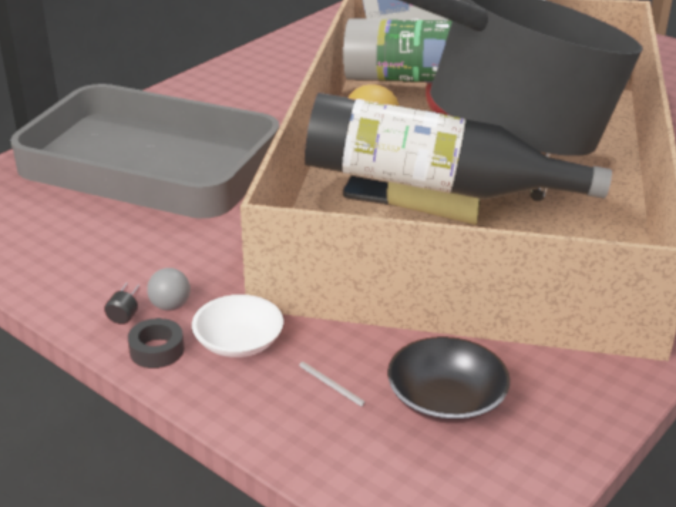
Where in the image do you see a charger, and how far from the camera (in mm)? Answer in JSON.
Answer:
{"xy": [121, 305], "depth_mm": 962}

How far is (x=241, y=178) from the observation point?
115.9cm

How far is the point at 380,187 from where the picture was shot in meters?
1.18

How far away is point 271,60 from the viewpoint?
1.50m

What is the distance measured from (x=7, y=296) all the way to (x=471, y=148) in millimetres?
489

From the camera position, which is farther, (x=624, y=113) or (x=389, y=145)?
(x=624, y=113)

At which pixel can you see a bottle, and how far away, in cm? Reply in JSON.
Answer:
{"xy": [436, 151], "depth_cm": 99.5}

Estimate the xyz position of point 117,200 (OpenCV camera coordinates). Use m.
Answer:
(-0.257, -0.062, 1.169)

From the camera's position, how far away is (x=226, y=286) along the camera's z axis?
103.1cm

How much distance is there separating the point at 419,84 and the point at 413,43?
202 mm

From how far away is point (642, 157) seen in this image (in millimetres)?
1224

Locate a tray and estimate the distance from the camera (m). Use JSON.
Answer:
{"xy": [147, 147], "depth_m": 1.271}

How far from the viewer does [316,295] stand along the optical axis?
97.4 centimetres

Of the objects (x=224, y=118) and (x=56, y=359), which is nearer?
(x=56, y=359)

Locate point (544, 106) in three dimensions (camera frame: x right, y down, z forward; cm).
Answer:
(20.7, -14.8, 103.0)

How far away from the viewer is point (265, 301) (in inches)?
38.26

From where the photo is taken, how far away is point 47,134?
1.27 meters

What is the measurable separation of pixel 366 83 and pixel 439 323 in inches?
21.90

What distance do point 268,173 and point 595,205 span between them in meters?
0.39
